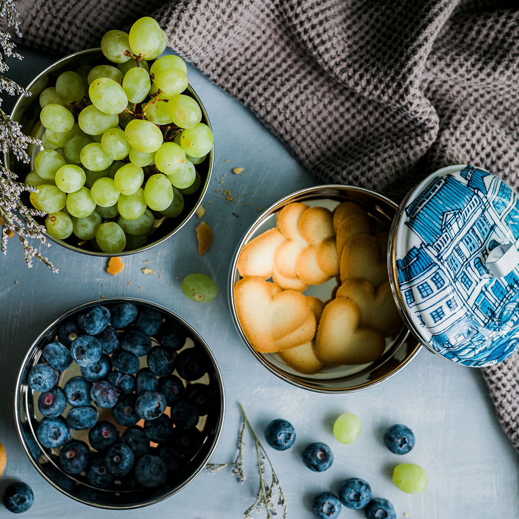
- For a 200 mm opening, is the round metal container @ [79, 481] narrow enough?
A) Yes
B) No
- A) Yes
- What's the bunch of green grapes's width?
A) 207 mm
B) 109 mm
C) 57 mm
D) 30 mm
- B) 109 mm
- Set the gripper width for the green grape @ [147, 38]: how wide is it, in mm?
- 17 mm
- Say the depth of the blueberry @ [52, 432].
A) 359 mm
B) 1683 mm
C) 777 mm
- A) 359 mm
